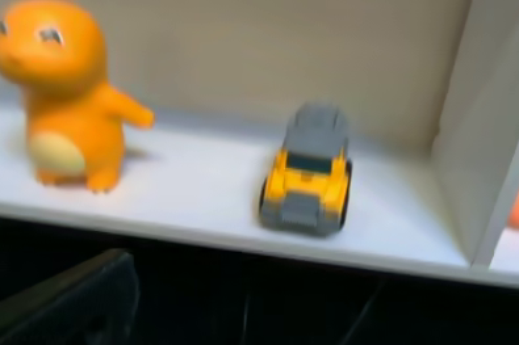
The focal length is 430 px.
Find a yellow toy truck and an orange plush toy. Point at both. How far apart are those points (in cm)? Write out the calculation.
Yellow toy truck: pixel (304, 198), depth ≈ 28.9 cm
Orange plush toy: pixel (46, 49), depth ≈ 26.0 cm
Difference across the image ≈ 18.4 cm
Depth difference = 28.9 - 26.0 = 2.9 cm
Straight-line distance = √(difference across the image² + depth difference²) = √(18.4² + 2.9²) = 18.6 cm
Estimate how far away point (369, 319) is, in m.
0.364
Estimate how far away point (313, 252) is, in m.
0.304
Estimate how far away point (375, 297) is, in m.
0.388
